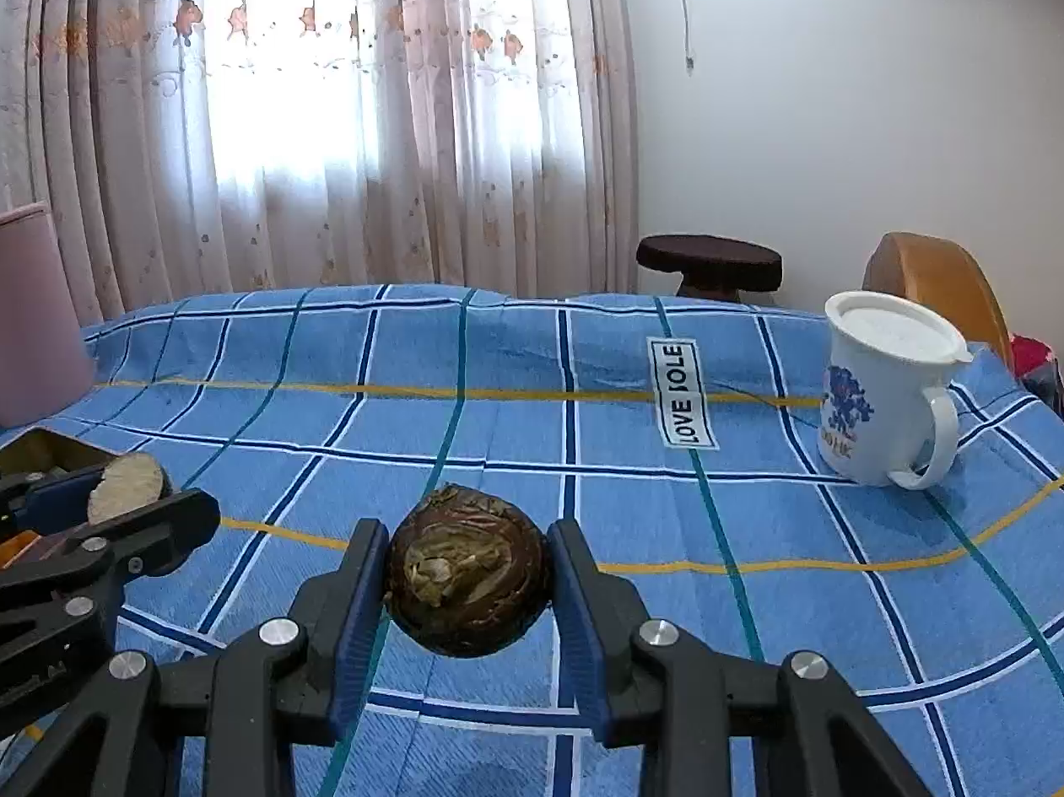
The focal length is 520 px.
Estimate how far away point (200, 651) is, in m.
0.180
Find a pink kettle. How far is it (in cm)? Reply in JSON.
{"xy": [28, 349], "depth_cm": 37.8}
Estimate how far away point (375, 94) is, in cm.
125.7
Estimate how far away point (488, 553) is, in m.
0.103
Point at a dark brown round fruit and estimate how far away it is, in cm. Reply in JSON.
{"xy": [468, 562], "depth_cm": 10.1}
